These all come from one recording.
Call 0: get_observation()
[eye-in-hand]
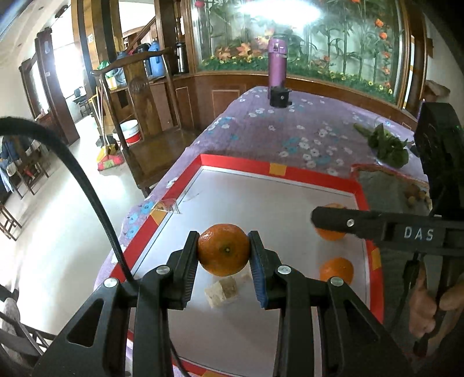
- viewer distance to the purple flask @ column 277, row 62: 452 mm.
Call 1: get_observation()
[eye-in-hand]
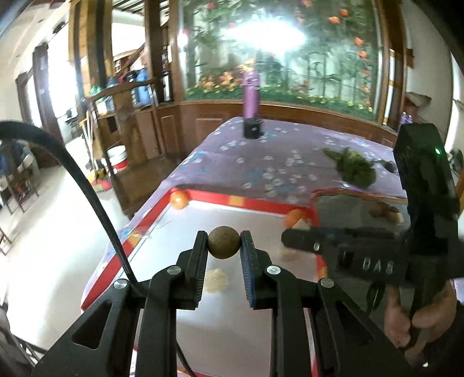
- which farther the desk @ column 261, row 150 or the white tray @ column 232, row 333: The desk.
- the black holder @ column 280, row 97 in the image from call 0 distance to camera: 472 mm.
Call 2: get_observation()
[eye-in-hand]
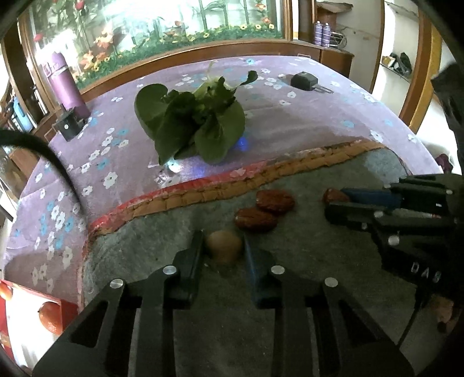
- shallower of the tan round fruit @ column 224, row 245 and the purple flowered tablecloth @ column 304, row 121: The tan round fruit.
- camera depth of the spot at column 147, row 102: 146 mm.
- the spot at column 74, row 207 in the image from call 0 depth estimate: 1250 mm.
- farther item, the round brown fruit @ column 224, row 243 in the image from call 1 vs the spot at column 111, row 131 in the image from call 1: The spot at column 111, row 131 in the image from call 1.
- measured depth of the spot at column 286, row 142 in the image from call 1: 554 mm.
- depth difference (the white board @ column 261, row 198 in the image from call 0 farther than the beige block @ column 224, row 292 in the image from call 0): 112 mm.
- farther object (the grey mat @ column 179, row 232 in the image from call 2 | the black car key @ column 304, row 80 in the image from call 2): The black car key.
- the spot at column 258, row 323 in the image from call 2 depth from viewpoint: 91 mm.
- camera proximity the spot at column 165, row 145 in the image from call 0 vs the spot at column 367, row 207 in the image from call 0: The spot at column 367, row 207 in the image from call 0.
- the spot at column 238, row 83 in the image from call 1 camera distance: 1242 mm.
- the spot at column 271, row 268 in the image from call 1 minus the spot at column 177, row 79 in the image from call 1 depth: -1203 mm.
